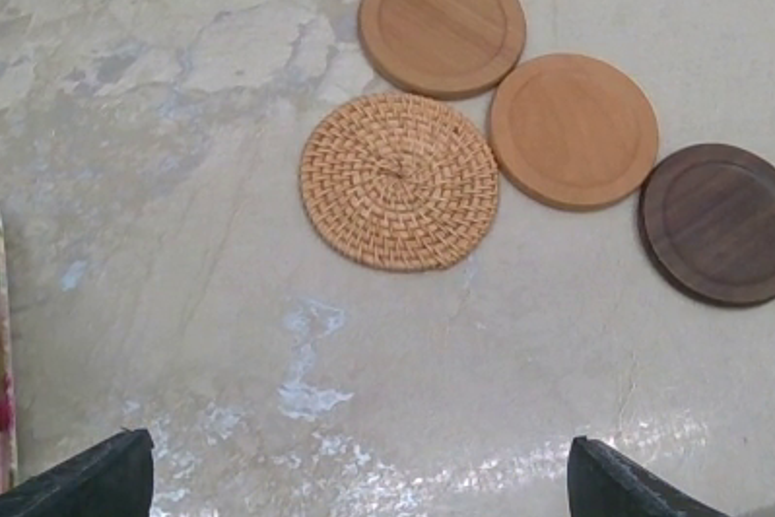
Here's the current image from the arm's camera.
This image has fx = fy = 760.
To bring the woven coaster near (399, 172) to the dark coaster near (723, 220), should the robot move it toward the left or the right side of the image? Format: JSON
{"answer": "right"}
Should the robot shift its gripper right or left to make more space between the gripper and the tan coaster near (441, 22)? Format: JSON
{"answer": "left"}
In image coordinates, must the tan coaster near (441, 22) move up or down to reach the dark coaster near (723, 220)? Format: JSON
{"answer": "down"}
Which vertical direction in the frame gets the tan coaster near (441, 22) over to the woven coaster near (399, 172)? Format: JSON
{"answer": "down"}
